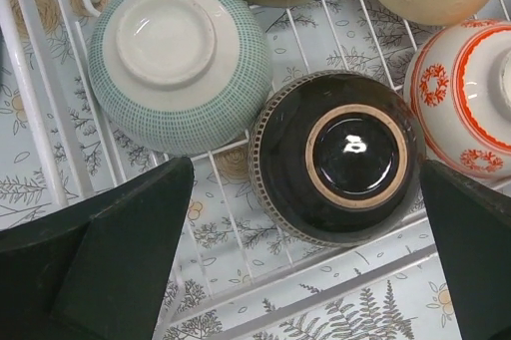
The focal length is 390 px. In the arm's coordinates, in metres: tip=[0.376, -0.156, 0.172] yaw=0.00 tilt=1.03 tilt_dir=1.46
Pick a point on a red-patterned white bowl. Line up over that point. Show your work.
Red-patterned white bowl: pixel (489, 90)
Spot straight below the gripper: (290, 170)
Error right in the picture ~ 0.117 m
Error up in the picture ~ 0.047 m
Picture right, in the arm's axes = (cos(yaw), sin(yaw)) = (cos(0.00), sin(0.00)) = (1.000, 0.000)
Picture up, in the arm's axes = (-sin(yaw), cos(yaw)) = (0.000, 1.000)
Move = error right * picture right + error up * picture up = 0.117 * (1.000, 0.000) + 0.047 * (0.000, 1.000) = (0.117, 0.047) m
Target = tip + move = (0.376, -0.156) + (0.117, 0.047) = (0.493, -0.109) m
Length of the move = sqrt(0.117**2 + 0.047**2) = 0.126 m
Lined up already (within 0.02 m)? 0.126 >= 0.02, so no
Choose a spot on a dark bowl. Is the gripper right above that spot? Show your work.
Dark bowl: pixel (335, 157)
Spot straight below the gripper: (290, 170)
Error right in the picture ~ 0.022 m
Error up in the picture ~ 0.007 m
Picture right, in the arm's axes = (cos(yaw), sin(yaw)) = (cos(0.00), sin(0.00)) = (1.000, 0.000)
Picture up, in the arm's axes = (-sin(yaw), cos(yaw)) = (0.000, 1.000)
Move = error right * picture right + error up * picture up = 0.022 * (1.000, 0.000) + 0.007 * (0.000, 1.000) = (0.022, 0.007) m
Target = tip + move = (0.376, -0.156) + (0.022, 0.007) = (0.398, -0.149) m
Length of the move = sqrt(0.022**2 + 0.007**2) = 0.023 m
Lined up (within 0.02 m)? 0.023 >= 0.02, so no
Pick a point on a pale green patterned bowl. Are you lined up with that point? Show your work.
Pale green patterned bowl: pixel (181, 73)
Spot straight below the gripper: (290, 170)
Error right in the picture ~ -0.057 m
Error up in the picture ~ 0.051 m
Picture right, in the arm's axes = (cos(yaw), sin(yaw)) = (cos(0.00), sin(0.00)) = (1.000, 0.000)
Picture up, in the arm's axes = (-sin(yaw), cos(yaw)) = (0.000, 1.000)
Move = error right * picture right + error up * picture up = -0.057 * (1.000, 0.000) + 0.051 * (0.000, 1.000) = (-0.057, 0.051) m
Target = tip + move = (0.376, -0.156) + (-0.057, 0.051) = (0.319, -0.105) m
Length of the move = sqrt((-0.057)**2 + 0.051**2) = 0.076 m
Lined up (within 0.02 m)? 0.076 >= 0.02, so no
